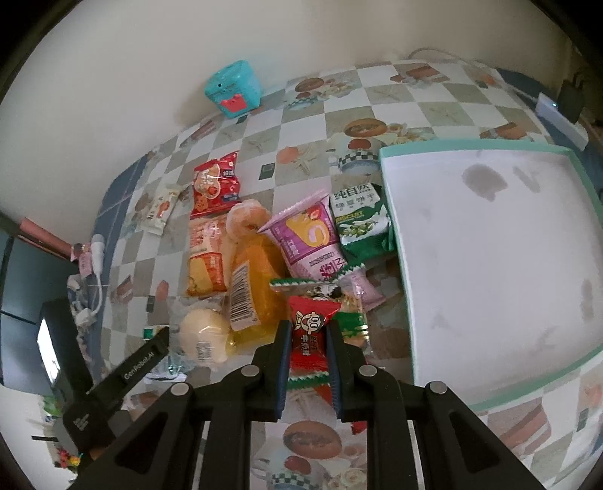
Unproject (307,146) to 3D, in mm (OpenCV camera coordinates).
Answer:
(2, -148, 260)

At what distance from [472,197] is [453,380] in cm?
16.4

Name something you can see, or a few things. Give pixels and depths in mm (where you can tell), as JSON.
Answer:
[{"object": "plain cream wall", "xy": [113, 75]}, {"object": "white tray", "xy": [490, 245], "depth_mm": 156}, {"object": "red candy packet", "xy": [310, 332], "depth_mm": 116}]

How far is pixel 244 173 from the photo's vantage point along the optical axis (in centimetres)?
28.2

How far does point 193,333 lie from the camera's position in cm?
18.3

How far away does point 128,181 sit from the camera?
0.457m

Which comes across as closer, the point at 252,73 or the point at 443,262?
the point at 443,262

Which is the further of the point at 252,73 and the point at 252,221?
the point at 252,73

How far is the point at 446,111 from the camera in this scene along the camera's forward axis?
21.3 cm

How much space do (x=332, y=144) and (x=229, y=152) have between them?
0.544 ft

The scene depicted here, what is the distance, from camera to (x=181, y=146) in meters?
0.390

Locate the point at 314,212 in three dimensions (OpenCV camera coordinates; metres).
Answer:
(0.007, -0.040, 0.173)

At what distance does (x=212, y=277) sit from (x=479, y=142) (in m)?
0.301

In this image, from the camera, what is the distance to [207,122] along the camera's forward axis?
384 mm

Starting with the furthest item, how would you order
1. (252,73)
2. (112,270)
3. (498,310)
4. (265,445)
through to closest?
(112,270) → (252,73) → (265,445) → (498,310)

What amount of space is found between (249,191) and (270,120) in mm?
143

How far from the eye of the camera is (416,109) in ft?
0.747

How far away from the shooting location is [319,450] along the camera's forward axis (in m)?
0.152
